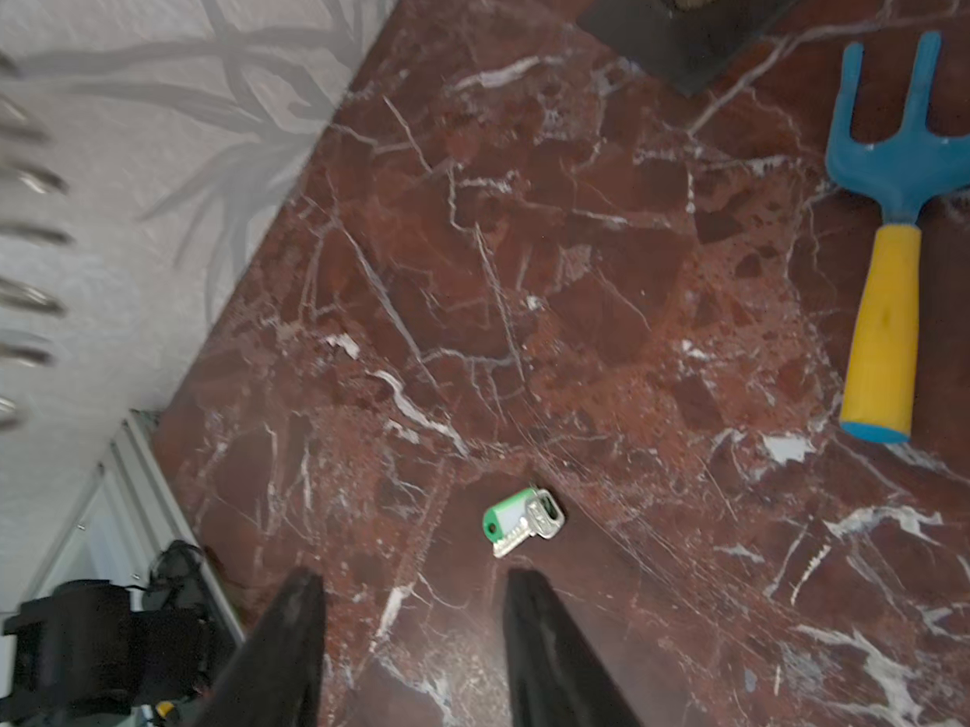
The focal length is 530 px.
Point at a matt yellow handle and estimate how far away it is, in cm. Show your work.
Position in the image: (887, 333)
Endpoints: (874, 441), (894, 224)
Size in pixels = √((894 - 874)² + (441 - 224)²) = 218 px
Real size ≈ 10.4 cm
Depth = focal length × real size / size in pixels = 530 × 10.4 / 218 = 25.3 cm
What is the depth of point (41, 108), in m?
0.525
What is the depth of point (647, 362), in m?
0.333
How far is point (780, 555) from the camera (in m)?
0.264
